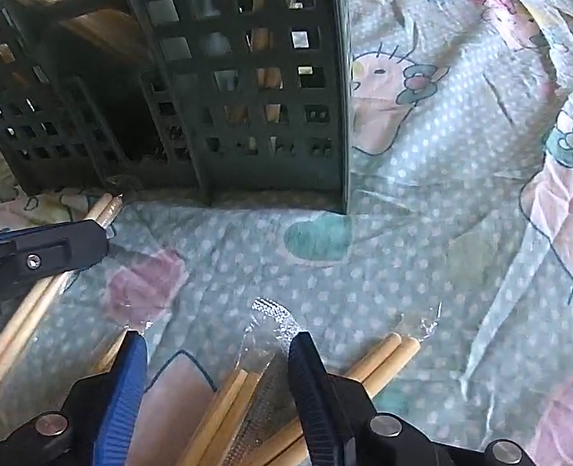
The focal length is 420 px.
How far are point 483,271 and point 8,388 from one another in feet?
0.573

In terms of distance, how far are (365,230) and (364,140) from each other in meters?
0.052

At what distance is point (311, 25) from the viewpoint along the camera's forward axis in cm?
11.1

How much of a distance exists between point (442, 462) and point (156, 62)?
13.8cm

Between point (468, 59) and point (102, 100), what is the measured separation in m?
0.205

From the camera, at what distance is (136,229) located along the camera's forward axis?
16.5 cm

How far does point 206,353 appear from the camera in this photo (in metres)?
0.127

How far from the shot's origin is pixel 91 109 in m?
0.149

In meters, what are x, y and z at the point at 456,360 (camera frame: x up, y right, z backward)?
(-0.038, 0.053, -0.117)

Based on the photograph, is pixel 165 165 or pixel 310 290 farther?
pixel 165 165

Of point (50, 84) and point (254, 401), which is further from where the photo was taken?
point (50, 84)

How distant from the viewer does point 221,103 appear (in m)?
0.139

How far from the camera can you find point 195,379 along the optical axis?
12.2cm

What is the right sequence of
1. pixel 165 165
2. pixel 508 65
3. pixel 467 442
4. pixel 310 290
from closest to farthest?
pixel 467 442 < pixel 310 290 < pixel 165 165 < pixel 508 65

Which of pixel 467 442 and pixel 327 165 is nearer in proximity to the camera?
pixel 467 442

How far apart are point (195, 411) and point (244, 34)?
0.372ft

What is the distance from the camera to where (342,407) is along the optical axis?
8.6cm

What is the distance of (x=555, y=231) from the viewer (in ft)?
0.454

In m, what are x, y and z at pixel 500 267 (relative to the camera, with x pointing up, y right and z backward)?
(-0.011, 0.076, -0.134)

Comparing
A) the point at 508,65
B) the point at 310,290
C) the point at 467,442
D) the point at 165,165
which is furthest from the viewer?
the point at 508,65

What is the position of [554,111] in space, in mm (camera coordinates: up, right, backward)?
(62, 141, -180)

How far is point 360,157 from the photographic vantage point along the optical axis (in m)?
0.177

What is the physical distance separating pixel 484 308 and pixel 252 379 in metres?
0.077
